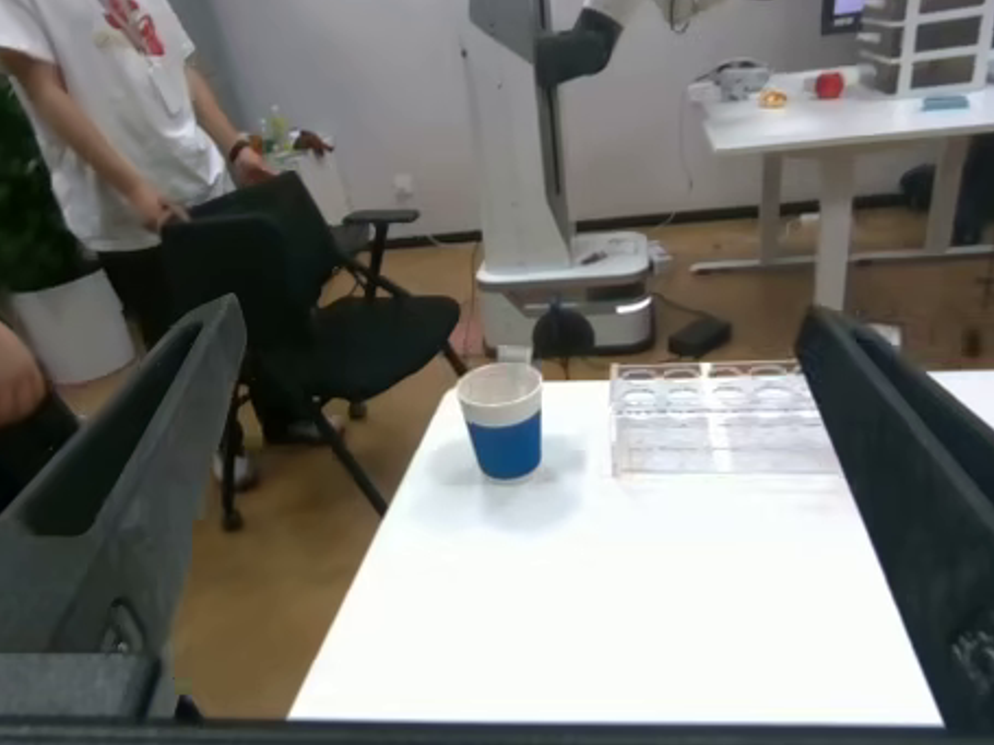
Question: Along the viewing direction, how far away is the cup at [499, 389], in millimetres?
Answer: 659

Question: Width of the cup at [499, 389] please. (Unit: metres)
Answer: 0.065

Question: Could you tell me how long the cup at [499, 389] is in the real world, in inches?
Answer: 4.2

